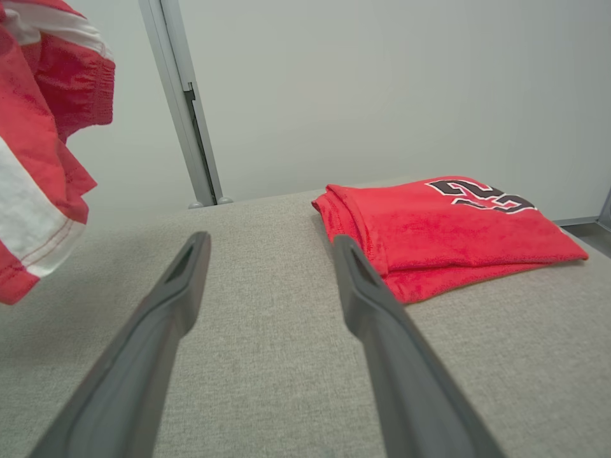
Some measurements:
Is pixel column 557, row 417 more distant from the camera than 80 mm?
yes

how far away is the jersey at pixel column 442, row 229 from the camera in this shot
287 mm

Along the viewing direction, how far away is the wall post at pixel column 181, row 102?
593 mm

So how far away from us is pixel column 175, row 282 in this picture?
80 mm

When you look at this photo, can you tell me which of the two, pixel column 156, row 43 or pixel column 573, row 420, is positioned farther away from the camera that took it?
pixel column 156, row 43

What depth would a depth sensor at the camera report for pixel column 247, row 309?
243 mm

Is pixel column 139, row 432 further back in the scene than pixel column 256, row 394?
no

